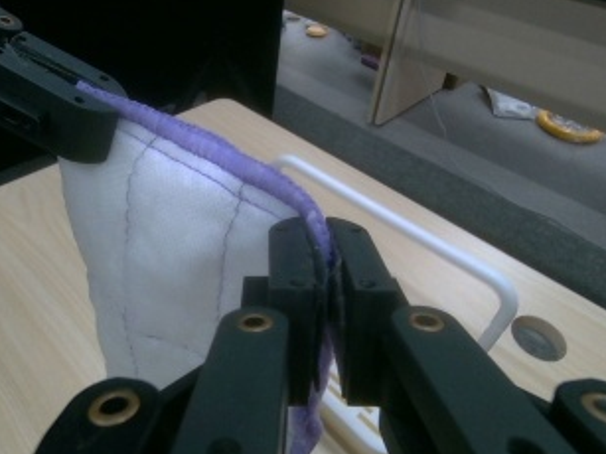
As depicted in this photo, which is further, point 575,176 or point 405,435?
point 575,176

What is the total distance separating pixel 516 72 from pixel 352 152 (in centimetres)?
61.2

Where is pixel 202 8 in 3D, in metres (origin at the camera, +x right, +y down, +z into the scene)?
(-0.314, -0.680, 1.305)

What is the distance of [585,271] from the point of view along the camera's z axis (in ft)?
4.539

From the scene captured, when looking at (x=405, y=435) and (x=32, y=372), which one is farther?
(x=32, y=372)

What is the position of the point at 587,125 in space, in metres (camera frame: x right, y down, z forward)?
(0.882, -0.317, 1.388)

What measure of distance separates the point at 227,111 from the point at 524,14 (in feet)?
3.740

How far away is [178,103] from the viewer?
1.473 metres

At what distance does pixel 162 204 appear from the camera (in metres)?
0.124

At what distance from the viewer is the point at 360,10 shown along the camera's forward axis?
65.97 inches

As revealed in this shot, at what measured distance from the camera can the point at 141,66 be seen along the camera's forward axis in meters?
1.259

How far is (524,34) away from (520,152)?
59.0 cm

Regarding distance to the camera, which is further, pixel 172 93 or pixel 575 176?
pixel 575 176

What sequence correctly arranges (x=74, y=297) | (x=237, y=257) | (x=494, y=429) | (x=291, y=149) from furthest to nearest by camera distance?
(x=291, y=149) → (x=74, y=297) → (x=237, y=257) → (x=494, y=429)

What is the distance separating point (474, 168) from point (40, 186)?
1583mm

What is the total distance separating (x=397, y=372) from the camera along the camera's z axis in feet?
0.215

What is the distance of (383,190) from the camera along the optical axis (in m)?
0.554

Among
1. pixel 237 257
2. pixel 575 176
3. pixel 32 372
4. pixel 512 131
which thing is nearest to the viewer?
pixel 237 257

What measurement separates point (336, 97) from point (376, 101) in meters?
0.291

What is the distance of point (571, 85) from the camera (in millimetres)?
1358

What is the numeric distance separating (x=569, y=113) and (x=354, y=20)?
2.774 ft

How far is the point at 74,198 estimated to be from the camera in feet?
0.516

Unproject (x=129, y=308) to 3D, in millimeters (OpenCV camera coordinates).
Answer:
(-67, 32, 161)
